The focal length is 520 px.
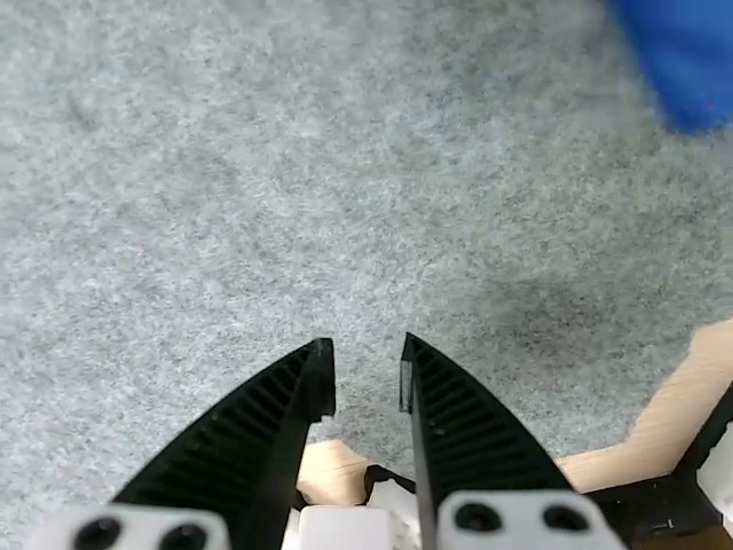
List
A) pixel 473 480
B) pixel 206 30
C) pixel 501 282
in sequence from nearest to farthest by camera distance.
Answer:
pixel 473 480 → pixel 206 30 → pixel 501 282

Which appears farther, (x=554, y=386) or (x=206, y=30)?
(x=554, y=386)

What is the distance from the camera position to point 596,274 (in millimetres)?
206

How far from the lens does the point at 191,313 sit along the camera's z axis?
217 millimetres

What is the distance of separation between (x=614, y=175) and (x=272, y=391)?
148 millimetres

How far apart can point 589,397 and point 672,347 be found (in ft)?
0.131

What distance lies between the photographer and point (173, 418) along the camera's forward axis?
0.240 m

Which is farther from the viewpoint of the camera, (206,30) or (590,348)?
(590,348)

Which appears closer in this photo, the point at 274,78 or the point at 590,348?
the point at 274,78

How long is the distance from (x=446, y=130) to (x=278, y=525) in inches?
5.44

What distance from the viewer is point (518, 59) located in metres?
0.174

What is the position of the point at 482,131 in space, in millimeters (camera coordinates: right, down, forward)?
(46, -49, 184)

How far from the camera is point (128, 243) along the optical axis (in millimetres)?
204

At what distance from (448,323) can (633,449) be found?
0.115 metres

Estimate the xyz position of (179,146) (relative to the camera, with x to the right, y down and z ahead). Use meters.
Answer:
(-0.062, -0.044, 0.187)

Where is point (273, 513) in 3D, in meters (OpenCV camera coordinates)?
(-0.014, 0.043, 0.092)

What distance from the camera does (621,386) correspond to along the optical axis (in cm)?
22.8

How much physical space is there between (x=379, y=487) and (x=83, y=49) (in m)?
0.219

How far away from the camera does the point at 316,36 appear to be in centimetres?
17.2

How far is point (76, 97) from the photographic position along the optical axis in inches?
7.12

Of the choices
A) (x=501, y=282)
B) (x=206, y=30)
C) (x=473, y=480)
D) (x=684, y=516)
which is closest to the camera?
(x=473, y=480)

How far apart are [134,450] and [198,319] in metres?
0.083

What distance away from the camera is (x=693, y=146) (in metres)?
0.185
